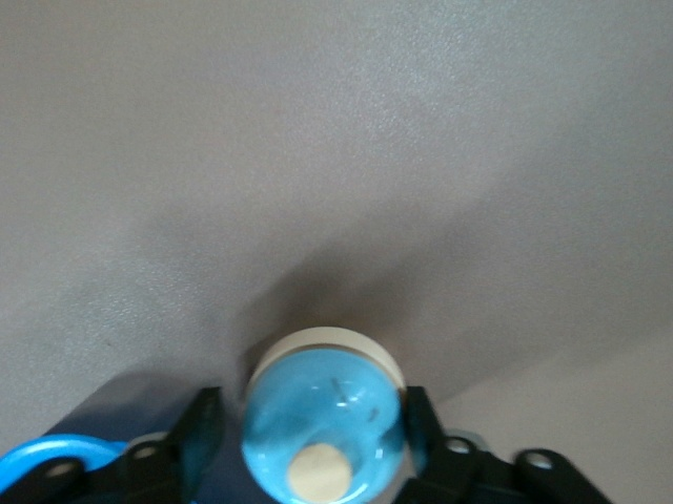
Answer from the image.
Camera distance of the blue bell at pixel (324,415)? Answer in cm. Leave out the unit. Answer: 12.5
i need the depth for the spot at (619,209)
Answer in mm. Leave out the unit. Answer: 149
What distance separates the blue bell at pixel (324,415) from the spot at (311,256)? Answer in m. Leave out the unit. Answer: 0.057
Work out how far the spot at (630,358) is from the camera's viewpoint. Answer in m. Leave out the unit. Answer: 0.159
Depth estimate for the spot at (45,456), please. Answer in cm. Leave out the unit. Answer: 13.9
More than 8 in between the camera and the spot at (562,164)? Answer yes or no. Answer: no
